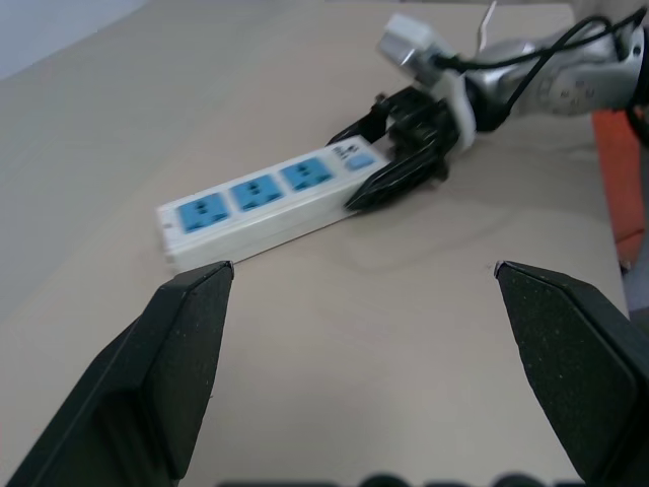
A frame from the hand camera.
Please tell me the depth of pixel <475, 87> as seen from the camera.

around 0.305 m

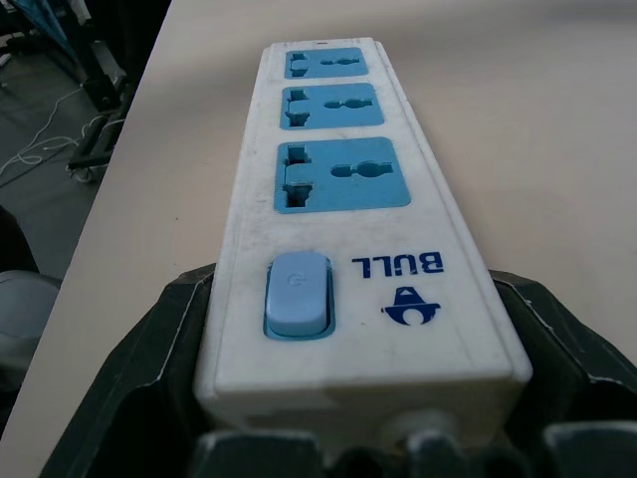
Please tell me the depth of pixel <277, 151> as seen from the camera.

around 0.106 m

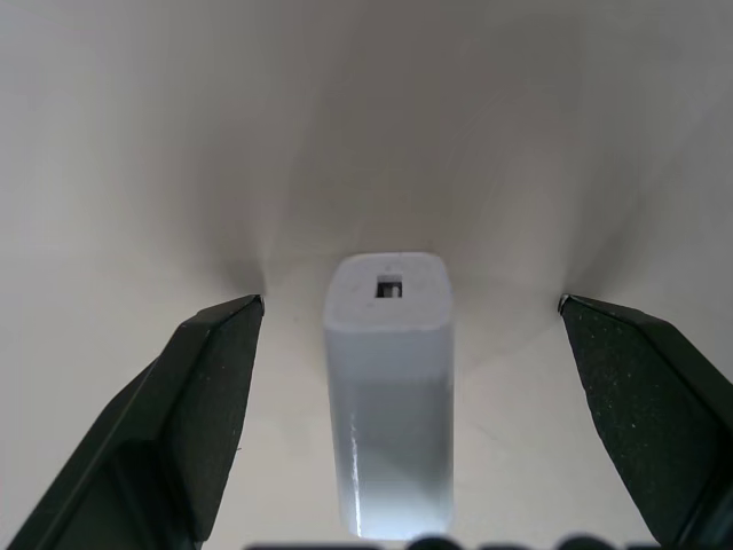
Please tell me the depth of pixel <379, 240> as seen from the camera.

around 0.101 m

